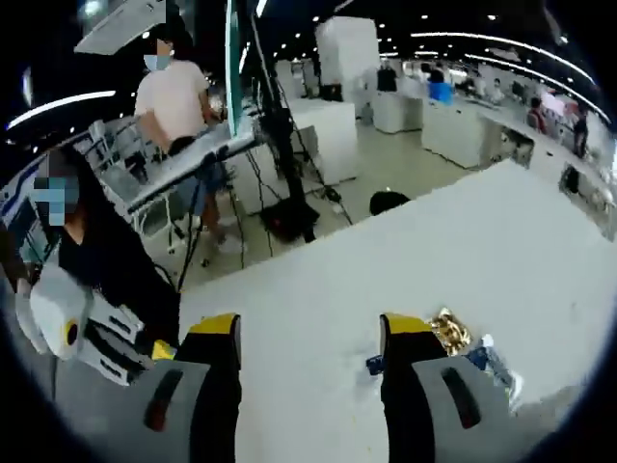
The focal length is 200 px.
### how far away is pixel 444,221 from the packets near 452,330
(a) 13cm
(b) 22cm
b

### What distance is there between pixel 336,347 and pixel 346,95?
(a) 894cm
(b) 444cm
b

### Find the distance between the packets near 452,330 and the camera.
(a) 18cm
(b) 9cm
(c) 13cm
(d) 26cm
a

